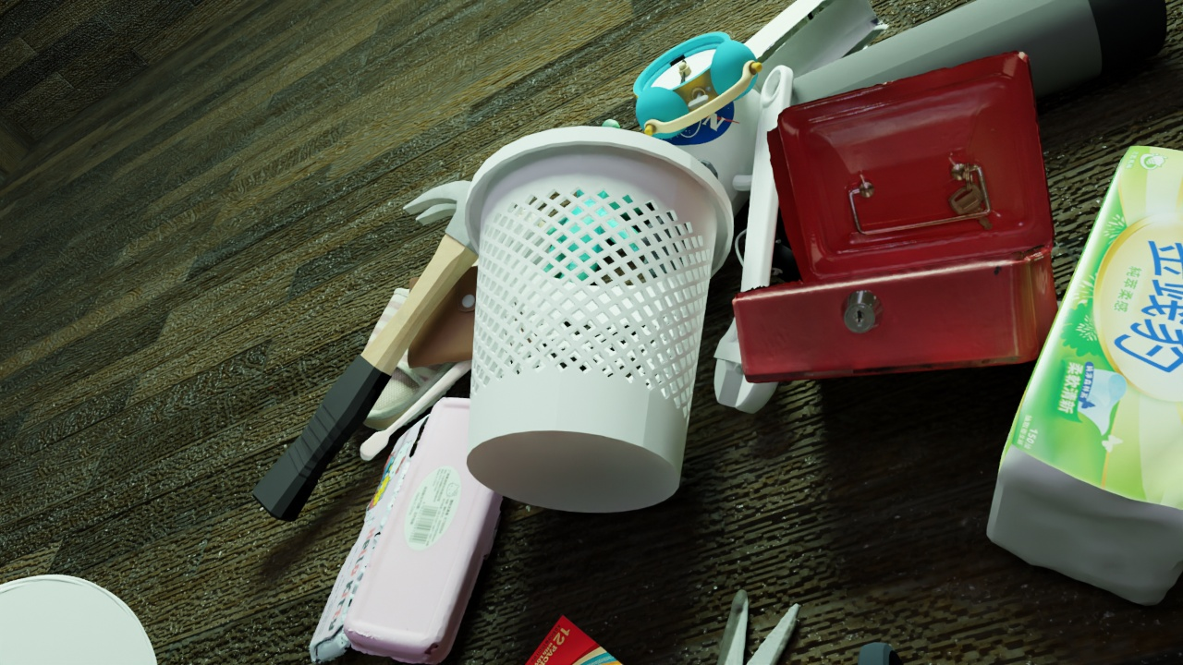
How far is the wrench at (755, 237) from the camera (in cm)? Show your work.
Opposite edges: (768, 73), (751, 412)
Actual size across the line of sight ~ 24.1 cm
Size in the image = sqrt((768 - 751)**2 + (412 - 73)**2) = 339 px
Focal length ~ 850 px
Depth = focal length * actual size / size in the image = 850 * 24.1 / 339 = 60.4 cm
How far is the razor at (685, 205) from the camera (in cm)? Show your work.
Opposite edges: (647, 156), (721, 262)
Actual size across the line of sight ~ 10.0 cm
Size in the image = sqrt((721 - 647)**2 + (262 - 156)**2) = 129 px
Depth = focal length * actual size / size in the image = 850 * 10.0 / 129 = 65.9 cm
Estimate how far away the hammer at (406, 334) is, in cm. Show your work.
Opposite edges: (471, 181), (288, 521)
Actual size across the line of sight ~ 32.9 cm
Size in the image = sqrt((471 - 288)**2 + (521 - 181)**2) = 386 px
Depth = focal length * actual size / size in the image = 850 * 32.9 / 386 = 72.4 cm
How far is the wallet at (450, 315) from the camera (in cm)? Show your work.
Opposite edges: (471, 267), (464, 361)
Actual size across the line of sight ~ 8.2 cm
Size in the image = sqrt((471 - 464)**2 + (361 - 267)**2) = 94 px
Depth = focal length * actual size / size in the image = 850 * 8.2 / 94 = 74.1 cm
